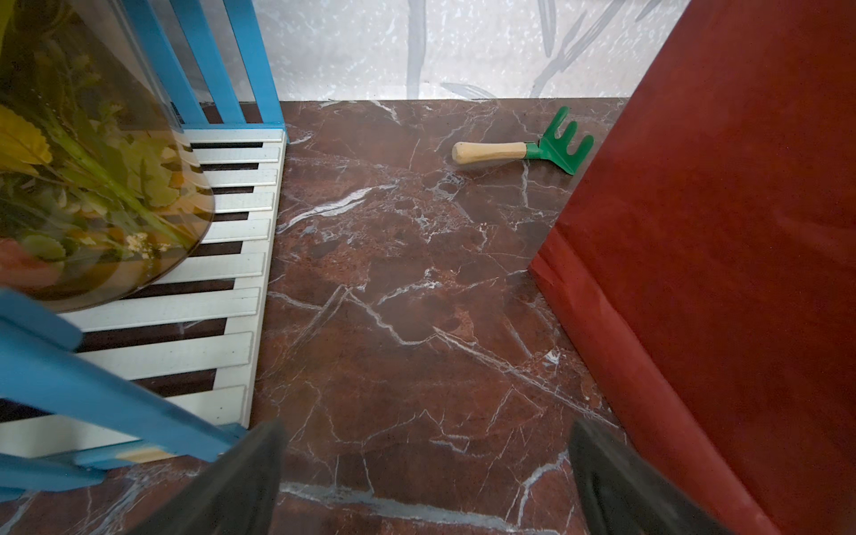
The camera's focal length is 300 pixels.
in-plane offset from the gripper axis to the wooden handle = right 46 mm, up 44 mm
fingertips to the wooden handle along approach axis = 277 mm
